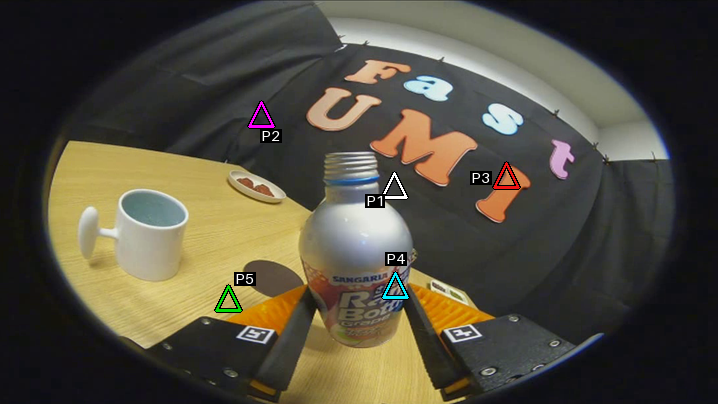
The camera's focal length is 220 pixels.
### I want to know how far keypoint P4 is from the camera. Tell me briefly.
That's 0.107 m.

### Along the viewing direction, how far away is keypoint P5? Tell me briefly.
The camera is 0.206 m from keypoint P5.

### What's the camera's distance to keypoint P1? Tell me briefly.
Around 0.876 m.

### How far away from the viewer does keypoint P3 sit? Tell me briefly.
I'd estimate 0.766 m.

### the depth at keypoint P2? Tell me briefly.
Roughly 0.960 m.

